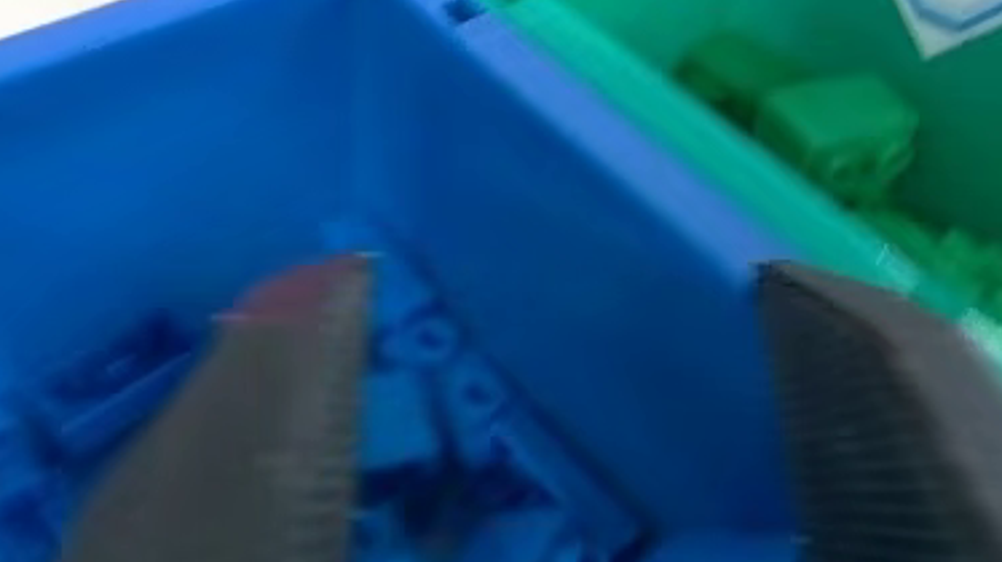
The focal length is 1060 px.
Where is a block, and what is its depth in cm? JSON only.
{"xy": [845, 129], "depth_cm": 24.7}
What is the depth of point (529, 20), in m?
0.18
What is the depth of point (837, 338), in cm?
8.4
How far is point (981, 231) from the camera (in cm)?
25.9
